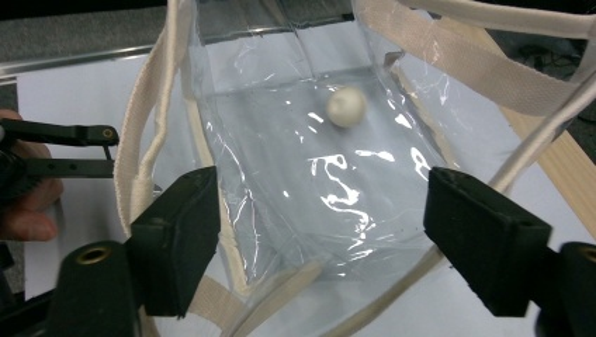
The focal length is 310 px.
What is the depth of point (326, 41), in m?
0.37
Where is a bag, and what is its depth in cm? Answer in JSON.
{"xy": [325, 243], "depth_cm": 27.3}
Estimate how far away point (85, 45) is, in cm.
112.7
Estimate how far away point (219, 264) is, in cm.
25.6
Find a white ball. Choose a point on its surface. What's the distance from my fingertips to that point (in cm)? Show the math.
Where the fingertips would meet: pixel (321, 185), depth ≈ 11.2 cm
White ball: pixel (346, 103), depth ≈ 33.5 cm
Forward = object depth - fingertip depth = 33.5 - 11.2 = 22.3 cm
Right of the fingertips ≈ 4.5 cm
Down from the fingertips ≈ -7.8 cm
Total distance = √(forward² + right² + down²) = √(22.3² + 4.5² + (-7.8)²) = 24.0 cm
